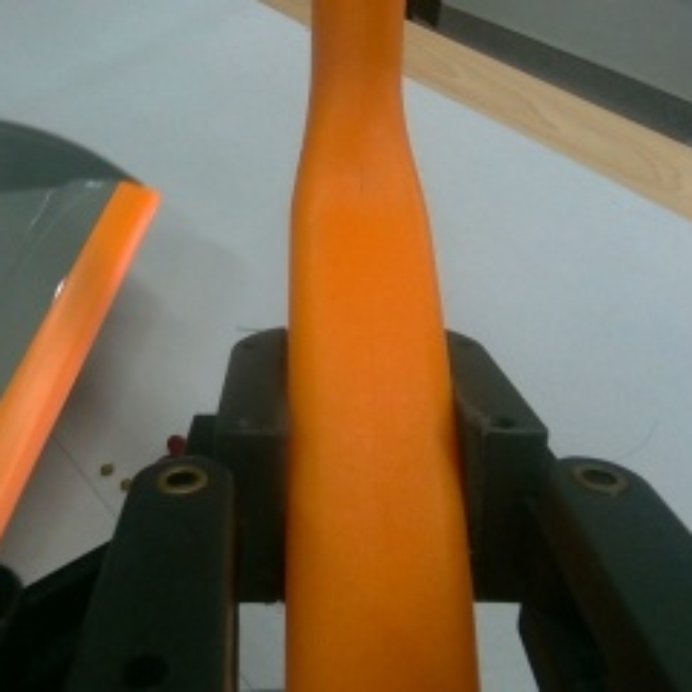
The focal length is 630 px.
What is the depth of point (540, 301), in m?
0.278
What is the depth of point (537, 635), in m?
0.073
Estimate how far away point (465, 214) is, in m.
0.313
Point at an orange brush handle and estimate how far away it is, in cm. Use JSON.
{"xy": [379, 572], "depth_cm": 7.3}
